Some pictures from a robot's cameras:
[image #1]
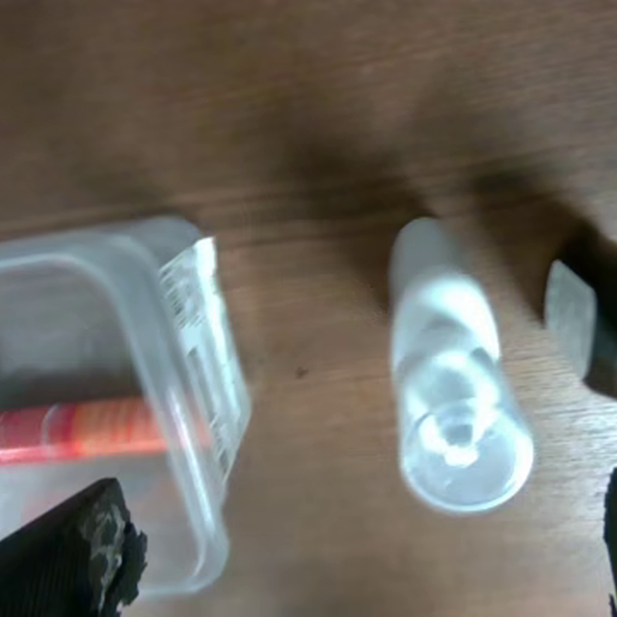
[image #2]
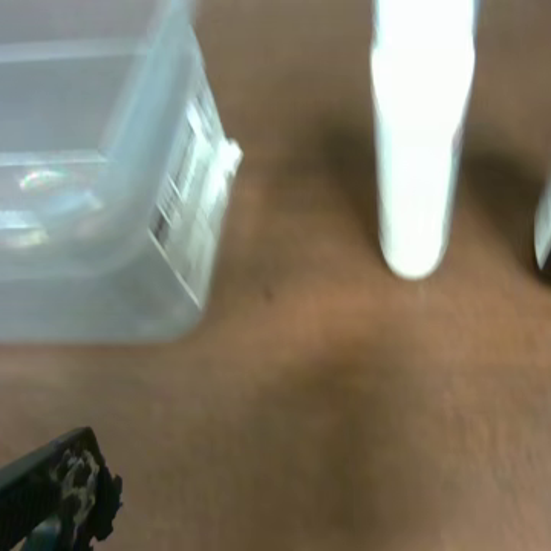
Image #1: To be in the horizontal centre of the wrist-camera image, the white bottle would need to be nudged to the left.
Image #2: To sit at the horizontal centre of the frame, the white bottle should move left.
